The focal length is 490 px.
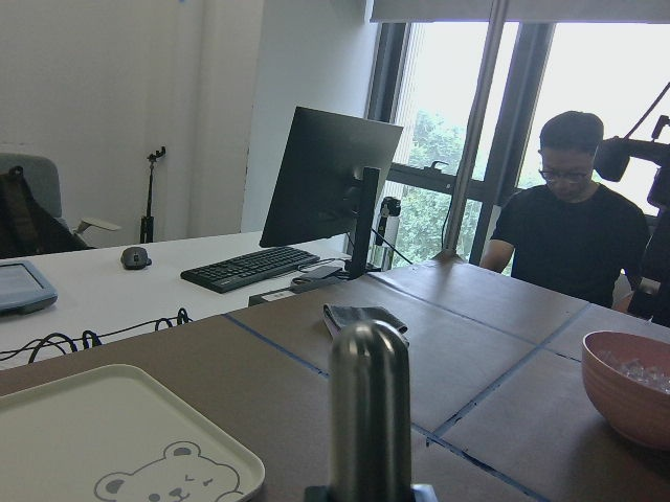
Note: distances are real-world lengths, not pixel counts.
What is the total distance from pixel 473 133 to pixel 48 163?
1.701 metres

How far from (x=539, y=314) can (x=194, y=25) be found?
229.6cm

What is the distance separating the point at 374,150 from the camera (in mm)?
1317

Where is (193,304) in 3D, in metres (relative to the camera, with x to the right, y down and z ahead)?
(-0.317, 0.113, 1.083)

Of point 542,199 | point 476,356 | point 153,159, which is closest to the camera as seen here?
point 476,356

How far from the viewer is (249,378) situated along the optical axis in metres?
0.630

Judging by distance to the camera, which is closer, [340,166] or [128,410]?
[128,410]

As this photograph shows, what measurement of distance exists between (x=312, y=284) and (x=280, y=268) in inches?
10.00

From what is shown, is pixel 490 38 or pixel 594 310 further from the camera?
pixel 490 38

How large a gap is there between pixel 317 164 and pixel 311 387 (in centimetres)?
61.0

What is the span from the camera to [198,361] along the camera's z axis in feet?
2.137

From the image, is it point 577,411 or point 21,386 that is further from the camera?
point 577,411

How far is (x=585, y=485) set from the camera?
51.8cm

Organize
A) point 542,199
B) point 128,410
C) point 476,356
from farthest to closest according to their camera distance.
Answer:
1. point 542,199
2. point 476,356
3. point 128,410

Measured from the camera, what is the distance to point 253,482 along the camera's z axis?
1.483ft

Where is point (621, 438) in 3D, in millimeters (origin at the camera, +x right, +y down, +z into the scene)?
(364, 236, 618)

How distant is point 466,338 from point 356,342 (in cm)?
78.8

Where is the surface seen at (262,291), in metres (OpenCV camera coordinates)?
(-0.184, 0.094, 1.220)

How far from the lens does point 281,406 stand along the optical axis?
0.579m

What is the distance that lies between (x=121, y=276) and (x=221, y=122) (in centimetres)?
155.9

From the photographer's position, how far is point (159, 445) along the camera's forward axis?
48.2 centimetres

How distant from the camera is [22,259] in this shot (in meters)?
1.103

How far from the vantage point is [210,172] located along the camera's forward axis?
2.660 metres
